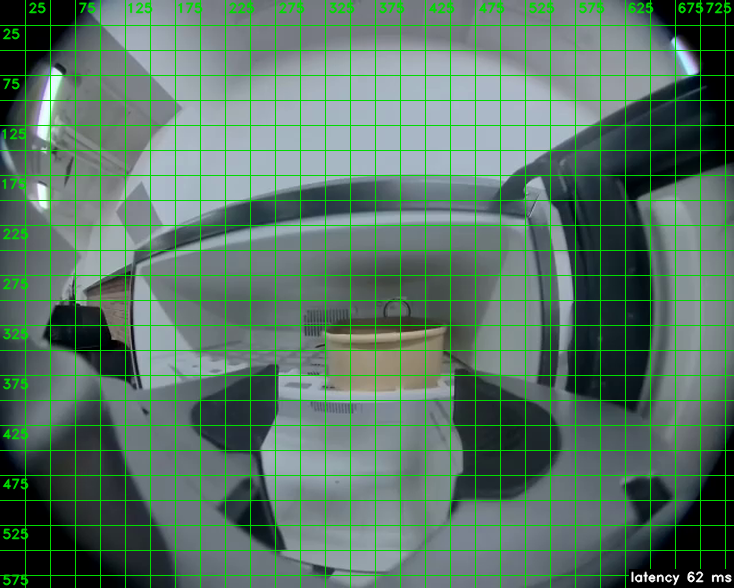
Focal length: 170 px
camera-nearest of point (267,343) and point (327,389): Point (327,389).
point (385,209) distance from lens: 9.4 centimetres.
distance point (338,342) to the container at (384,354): 3.6 centimetres.
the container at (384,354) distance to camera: 11.6 centimetres.
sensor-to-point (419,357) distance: 11.8 centimetres.
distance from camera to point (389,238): 11.2 centimetres.
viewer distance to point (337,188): 9.5 centimetres.
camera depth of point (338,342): 12.7 centimetres.
